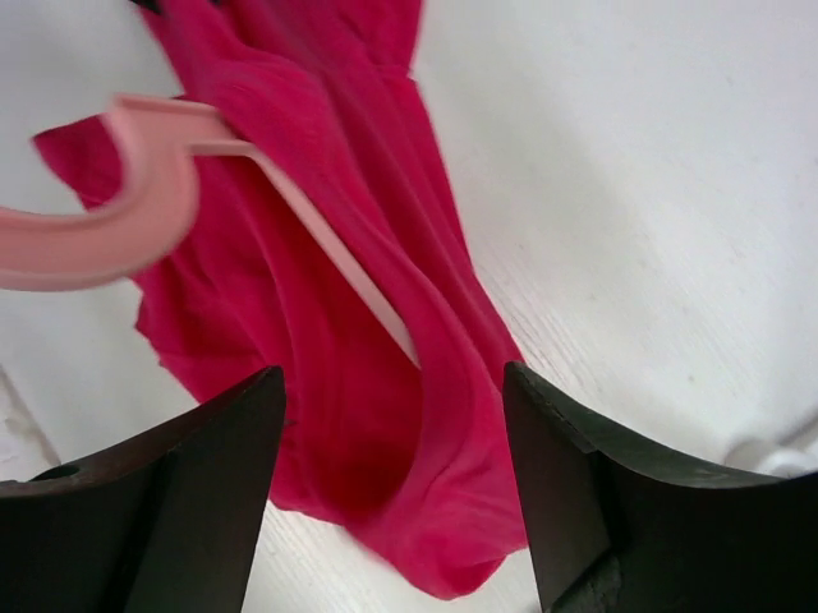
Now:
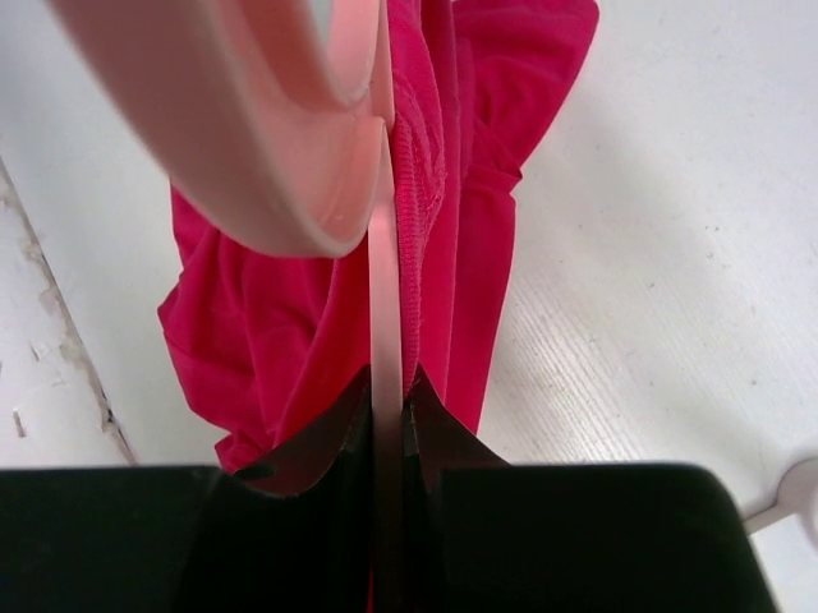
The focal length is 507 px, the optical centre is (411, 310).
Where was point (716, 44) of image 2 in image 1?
[631, 59]
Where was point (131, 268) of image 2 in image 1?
[74, 331]
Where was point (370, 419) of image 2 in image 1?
on the gripper
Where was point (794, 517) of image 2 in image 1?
hidden
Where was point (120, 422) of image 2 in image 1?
hidden
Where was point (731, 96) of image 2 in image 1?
[650, 108]
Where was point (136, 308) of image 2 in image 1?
[84, 372]
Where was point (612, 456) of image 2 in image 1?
hidden
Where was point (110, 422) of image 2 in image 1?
hidden
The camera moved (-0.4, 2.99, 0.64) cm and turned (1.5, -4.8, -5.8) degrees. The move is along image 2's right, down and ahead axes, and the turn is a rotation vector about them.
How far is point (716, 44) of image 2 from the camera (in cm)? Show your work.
In image 1: (631, 59)
Lens distortion: small
Without the rotation = (631, 59) rotated by (-1.5, 4.8, 5.8) degrees = (705, 91)
Shift in y = 91 - 44 = 47 px
Pixels from centre = 91 - 310 = -219 px
Depth = (focal length · move down - pixels from centre · move ahead) / shift = (507 · 2.99 - (-219) · 0.64) / 47 = (1515.93 - (-140.16)) / 47 = 1656.09 / 47 = 35.2 cm
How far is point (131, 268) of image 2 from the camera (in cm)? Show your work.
In image 1: (74, 331)
Lens distortion: small
Without the rotation = (74, 331) rotated by (-1.5, 4.8, 5.8) degrees = (131, 312)
Shift in y = 312 - 268 = 44 px
Pixels from centre = 312 - 310 = 2 px
Depth = (focal length · move down - pixels from centre · move ahead) / shift = (507 · 2.99 - 2 · 0.64) / 44 = (1515.93 - 1.28) / 44 = 1514.65 / 44 = 34.4 cm
